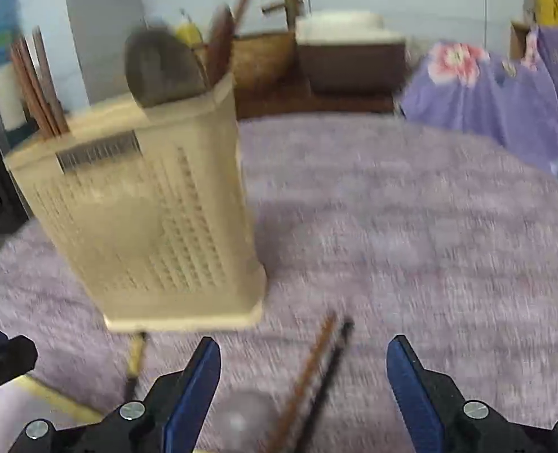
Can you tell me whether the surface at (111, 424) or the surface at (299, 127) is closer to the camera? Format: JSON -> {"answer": "surface at (111, 424)"}
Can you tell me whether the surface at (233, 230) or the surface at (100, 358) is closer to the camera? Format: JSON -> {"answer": "surface at (233, 230)"}
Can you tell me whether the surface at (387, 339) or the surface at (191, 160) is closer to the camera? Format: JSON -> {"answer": "surface at (191, 160)"}
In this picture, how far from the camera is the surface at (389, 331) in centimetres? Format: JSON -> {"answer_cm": 21.4}
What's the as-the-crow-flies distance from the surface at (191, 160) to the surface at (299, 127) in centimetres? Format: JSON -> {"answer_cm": 41.4}
